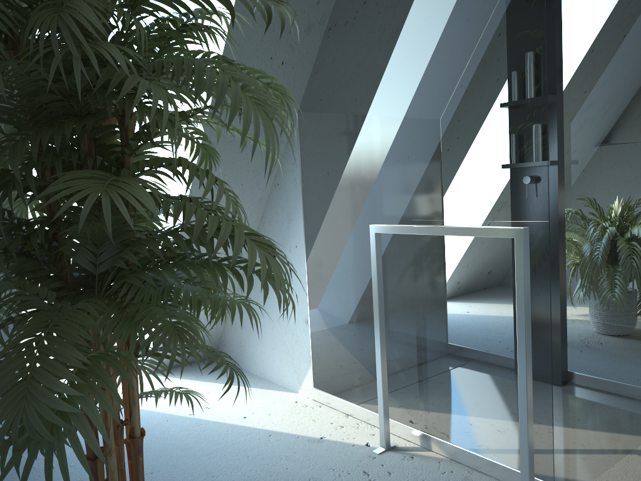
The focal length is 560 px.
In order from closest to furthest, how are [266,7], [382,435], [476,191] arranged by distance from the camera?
[266,7] → [476,191] → [382,435]

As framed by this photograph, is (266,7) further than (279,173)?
No

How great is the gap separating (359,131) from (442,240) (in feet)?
1.92

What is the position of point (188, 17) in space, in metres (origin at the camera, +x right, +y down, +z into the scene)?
(-0.31, -0.52, 1.30)

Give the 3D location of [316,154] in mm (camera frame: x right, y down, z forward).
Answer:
(-18, -382, 2464)

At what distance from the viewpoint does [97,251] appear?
3.61ft

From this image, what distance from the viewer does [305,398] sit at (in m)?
2.70

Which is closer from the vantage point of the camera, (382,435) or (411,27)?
(411,27)

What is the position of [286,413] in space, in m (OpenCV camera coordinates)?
(-0.15, 0.79, 2.52)

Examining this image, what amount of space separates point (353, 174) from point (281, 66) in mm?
555

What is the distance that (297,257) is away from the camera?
2.66m

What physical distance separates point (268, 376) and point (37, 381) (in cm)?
222

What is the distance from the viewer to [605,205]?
249cm

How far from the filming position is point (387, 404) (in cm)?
210

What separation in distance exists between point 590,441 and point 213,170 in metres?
1.89

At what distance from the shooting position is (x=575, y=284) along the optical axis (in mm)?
2628

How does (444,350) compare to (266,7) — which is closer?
(266,7)

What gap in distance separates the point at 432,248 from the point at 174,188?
1293mm

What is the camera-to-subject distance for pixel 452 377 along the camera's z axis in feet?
6.48

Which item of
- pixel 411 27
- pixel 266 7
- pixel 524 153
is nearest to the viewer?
pixel 266 7

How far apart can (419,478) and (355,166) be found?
3.91ft

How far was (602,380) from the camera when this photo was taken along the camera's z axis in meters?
2.57

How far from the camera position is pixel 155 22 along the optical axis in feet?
4.11
